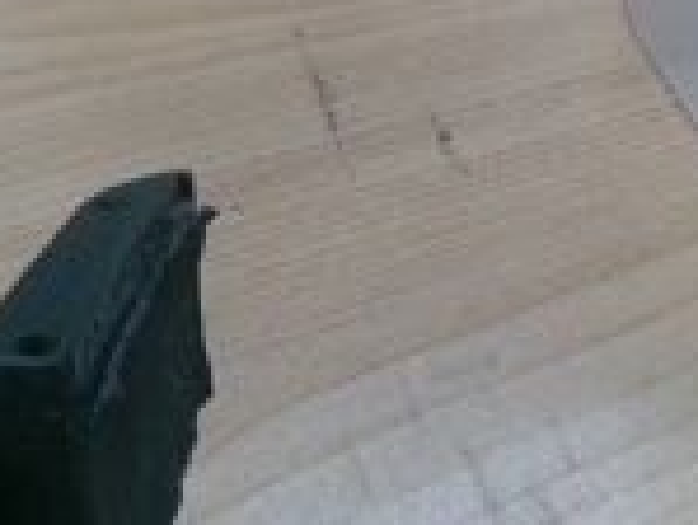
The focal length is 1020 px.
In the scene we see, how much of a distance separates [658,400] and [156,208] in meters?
0.120

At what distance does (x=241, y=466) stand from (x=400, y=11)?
0.353ft

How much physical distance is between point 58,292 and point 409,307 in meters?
0.119

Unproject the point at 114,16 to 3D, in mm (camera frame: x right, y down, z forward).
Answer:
(-53, -56, 226)

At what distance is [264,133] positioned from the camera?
0.211 m

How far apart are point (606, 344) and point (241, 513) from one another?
7.2cm

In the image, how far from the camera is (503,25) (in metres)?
0.225

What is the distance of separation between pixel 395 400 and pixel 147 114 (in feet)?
0.267

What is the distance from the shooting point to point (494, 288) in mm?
194

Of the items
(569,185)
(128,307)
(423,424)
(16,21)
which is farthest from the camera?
(16,21)

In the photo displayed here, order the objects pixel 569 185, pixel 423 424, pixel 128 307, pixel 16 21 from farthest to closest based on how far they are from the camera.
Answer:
pixel 16 21
pixel 569 185
pixel 423 424
pixel 128 307

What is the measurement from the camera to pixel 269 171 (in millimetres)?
207

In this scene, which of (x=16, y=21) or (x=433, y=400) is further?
(x=16, y=21)

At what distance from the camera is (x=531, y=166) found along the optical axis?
20.7 centimetres

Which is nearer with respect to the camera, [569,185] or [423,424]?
[423,424]

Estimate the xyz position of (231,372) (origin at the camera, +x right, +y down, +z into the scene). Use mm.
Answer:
(-21, 20, 187)

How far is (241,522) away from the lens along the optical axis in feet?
0.572

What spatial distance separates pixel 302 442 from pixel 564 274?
0.194 ft

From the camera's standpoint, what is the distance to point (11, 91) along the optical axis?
217mm

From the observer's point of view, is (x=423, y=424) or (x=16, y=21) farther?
(x=16, y=21)

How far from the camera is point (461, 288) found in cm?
19.4

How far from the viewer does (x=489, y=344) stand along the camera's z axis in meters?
0.189

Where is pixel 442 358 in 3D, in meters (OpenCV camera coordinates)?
(0.017, 0.017, 0.188)
